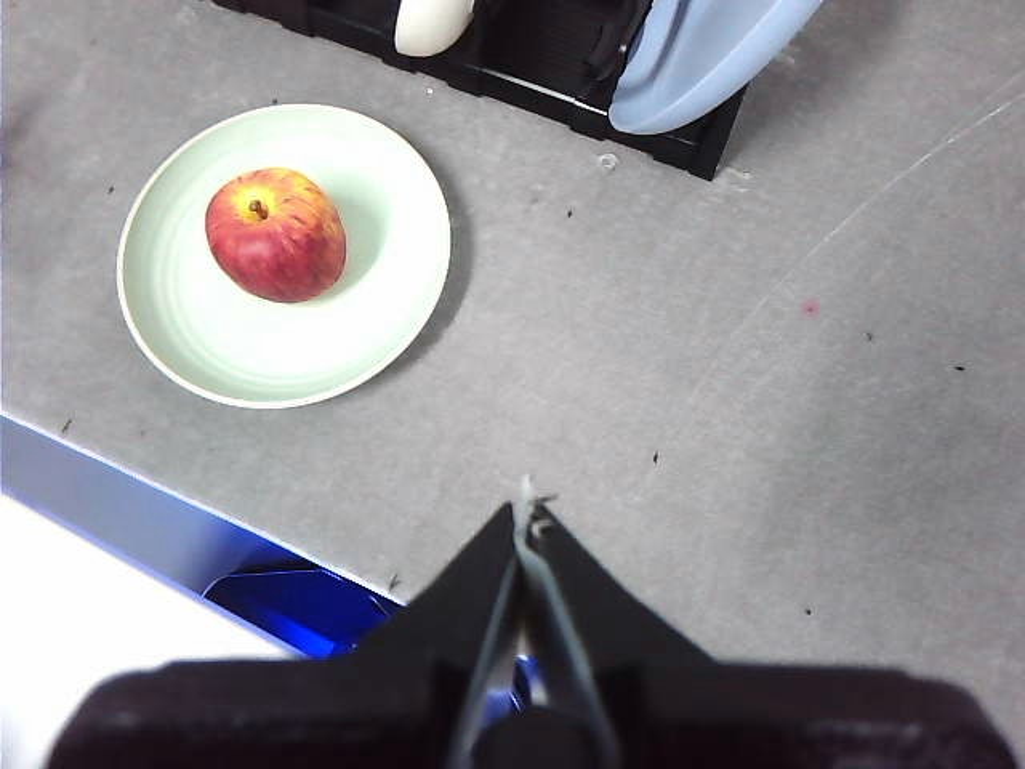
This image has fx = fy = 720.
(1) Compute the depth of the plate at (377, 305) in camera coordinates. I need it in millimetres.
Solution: 438
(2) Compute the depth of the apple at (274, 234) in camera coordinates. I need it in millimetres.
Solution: 383
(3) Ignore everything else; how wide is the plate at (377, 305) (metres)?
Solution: 0.196
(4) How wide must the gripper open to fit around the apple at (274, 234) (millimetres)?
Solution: 70
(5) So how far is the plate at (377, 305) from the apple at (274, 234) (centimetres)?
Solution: 7.6
